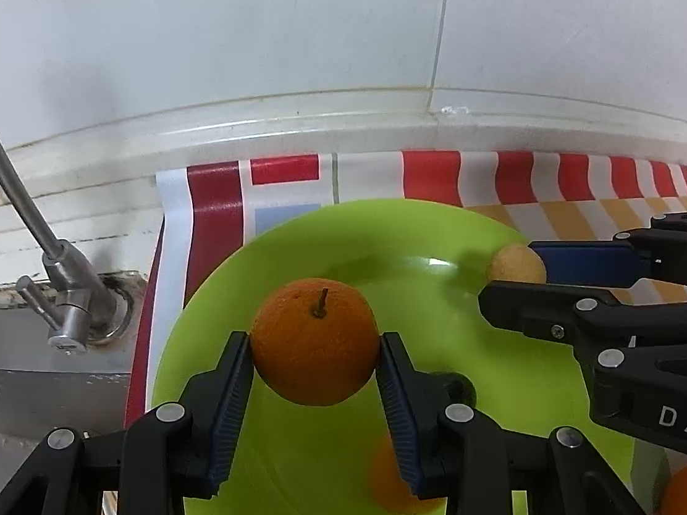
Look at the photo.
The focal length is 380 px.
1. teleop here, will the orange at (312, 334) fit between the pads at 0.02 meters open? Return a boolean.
false
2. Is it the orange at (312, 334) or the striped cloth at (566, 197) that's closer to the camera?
the orange
